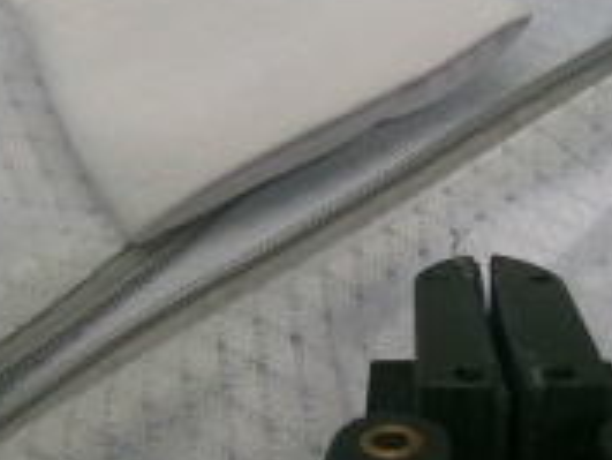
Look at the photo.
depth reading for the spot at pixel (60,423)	11 cm.
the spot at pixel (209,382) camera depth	11 cm.
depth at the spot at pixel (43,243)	13 cm.
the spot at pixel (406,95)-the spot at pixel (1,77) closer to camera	The spot at pixel (406,95).
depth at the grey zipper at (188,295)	12 cm.
